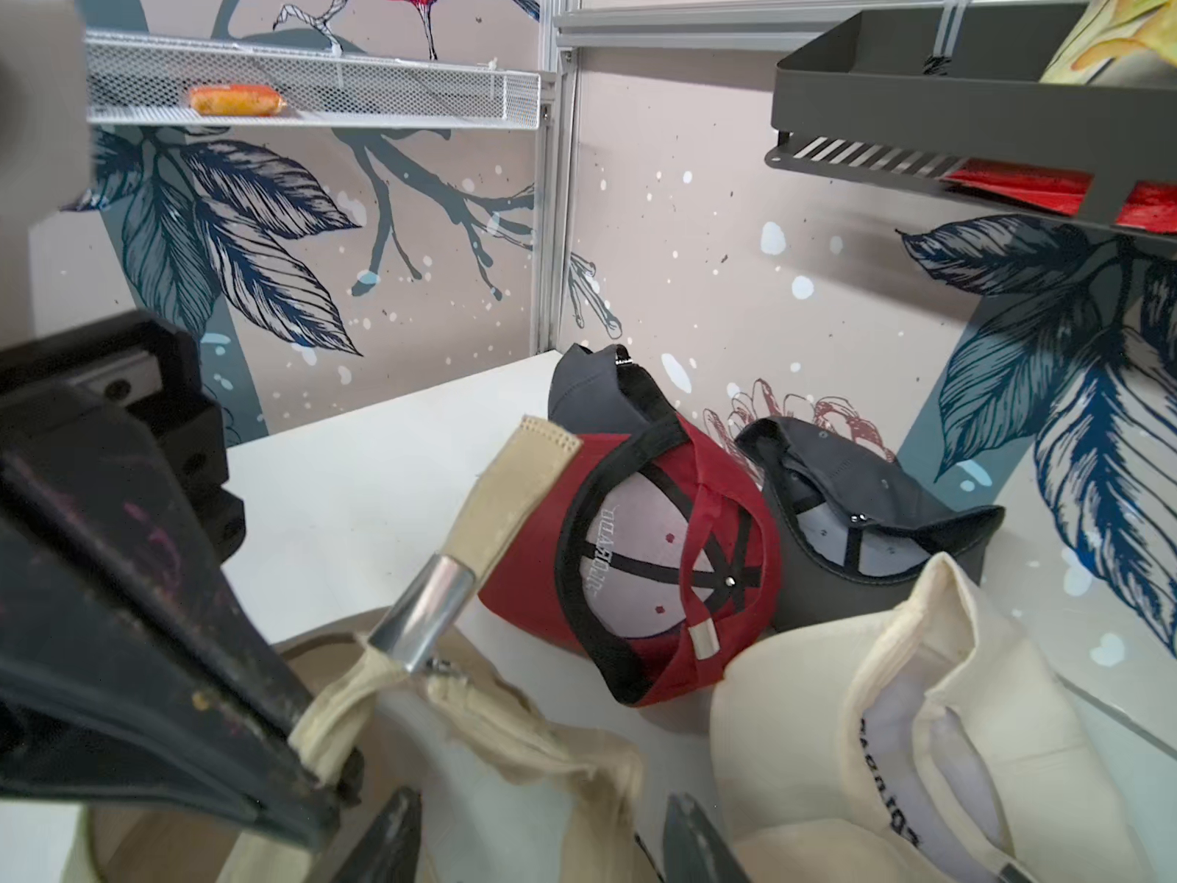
Q1. If the red cap at column 665, row 558 and the buckle swapped places, would the red cap at column 665, row 558 end up farther left in the picture?
A1. Yes

Q2. Would sliding the buckle rightward in the image start closing the horizontal gap to the red cap at column 665, row 558?
A2. Yes

